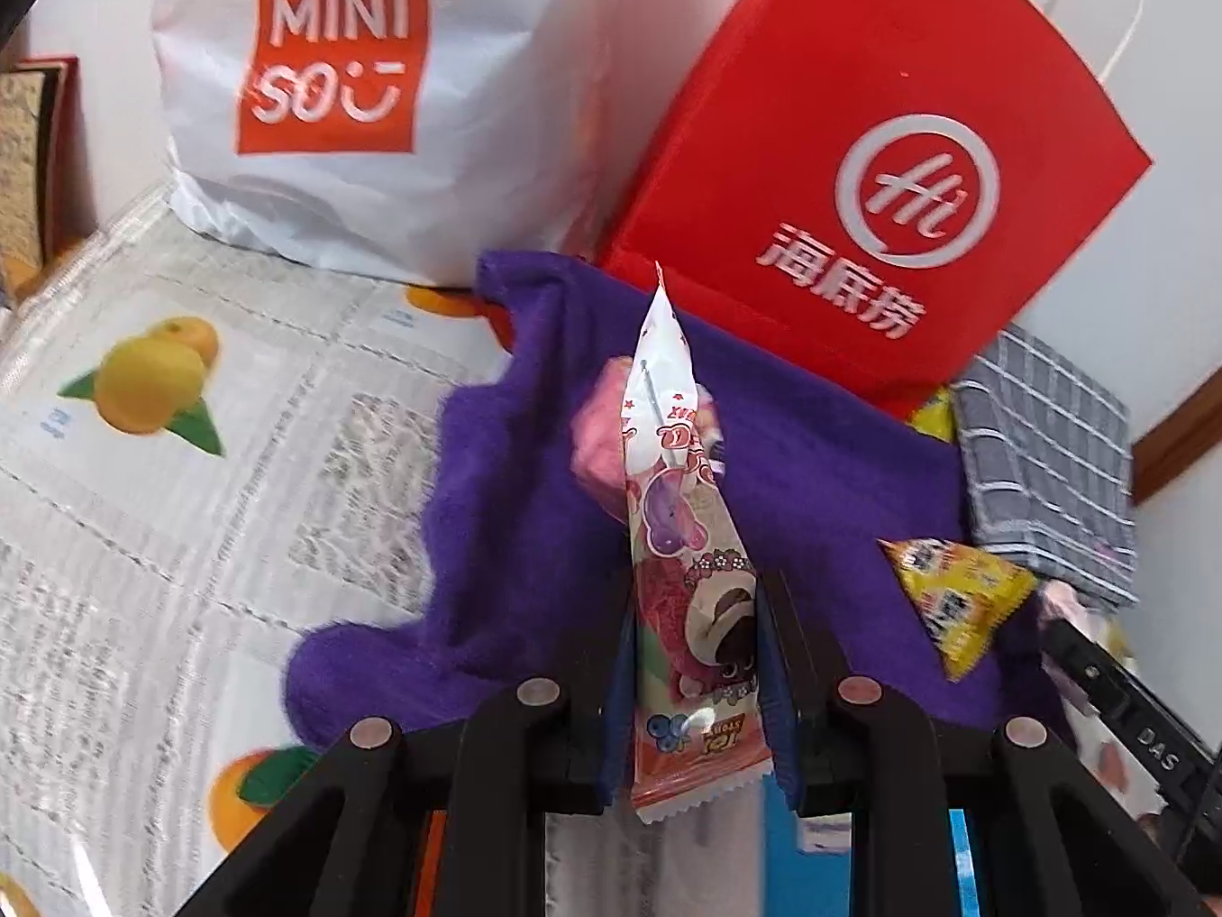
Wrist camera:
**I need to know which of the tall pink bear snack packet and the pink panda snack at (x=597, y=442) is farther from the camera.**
The pink panda snack.

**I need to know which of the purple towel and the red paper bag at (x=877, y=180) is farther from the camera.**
The red paper bag.

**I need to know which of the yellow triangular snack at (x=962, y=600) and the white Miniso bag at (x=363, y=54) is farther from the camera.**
The yellow triangular snack.

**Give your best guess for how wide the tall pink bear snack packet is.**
2.3 cm.

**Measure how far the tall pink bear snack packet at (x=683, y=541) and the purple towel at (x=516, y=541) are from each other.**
9.9 cm.

